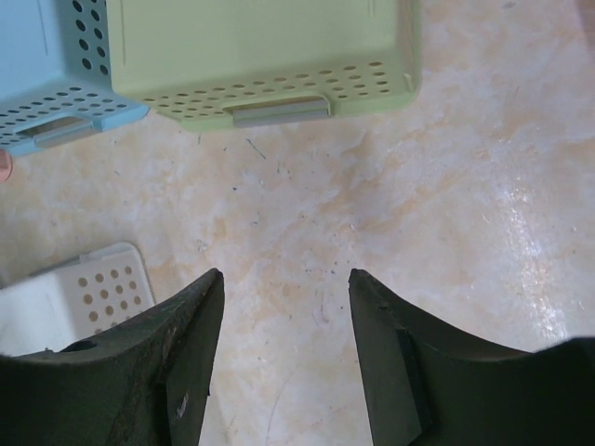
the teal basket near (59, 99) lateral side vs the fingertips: left
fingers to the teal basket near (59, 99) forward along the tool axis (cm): 19.1
